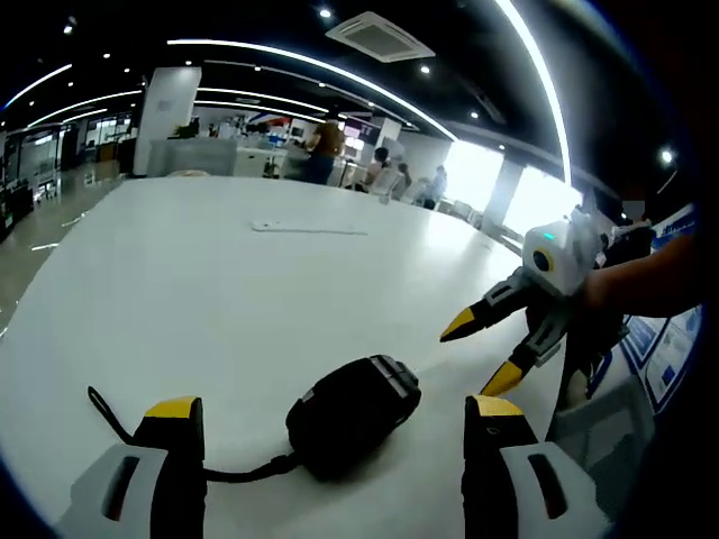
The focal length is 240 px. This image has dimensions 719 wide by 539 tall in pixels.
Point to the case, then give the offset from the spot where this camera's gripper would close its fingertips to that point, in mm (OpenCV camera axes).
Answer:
(354, 411), offset (1, 9, -1)

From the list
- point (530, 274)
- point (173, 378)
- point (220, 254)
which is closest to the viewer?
point (173, 378)

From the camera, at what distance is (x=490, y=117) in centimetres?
335.7

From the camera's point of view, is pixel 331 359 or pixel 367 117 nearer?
pixel 331 359

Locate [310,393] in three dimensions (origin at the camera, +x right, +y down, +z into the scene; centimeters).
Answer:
(-2.1, 6.3, 12.7)

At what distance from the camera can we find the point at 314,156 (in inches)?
117.81

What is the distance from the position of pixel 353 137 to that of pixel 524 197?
3.790 meters

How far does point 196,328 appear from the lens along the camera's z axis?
206 mm

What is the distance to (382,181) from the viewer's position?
343.0cm

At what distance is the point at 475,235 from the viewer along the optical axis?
1.406 m

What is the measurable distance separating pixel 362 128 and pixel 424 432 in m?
4.719

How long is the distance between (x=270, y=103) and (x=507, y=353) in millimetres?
6560

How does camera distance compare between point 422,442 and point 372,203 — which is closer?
point 422,442

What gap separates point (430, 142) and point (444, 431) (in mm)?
6871

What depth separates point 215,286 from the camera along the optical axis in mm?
268

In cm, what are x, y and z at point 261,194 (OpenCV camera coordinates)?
(-27.2, -28.7, 68.8)

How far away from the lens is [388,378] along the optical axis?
0.123 m

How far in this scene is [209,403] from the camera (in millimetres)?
149
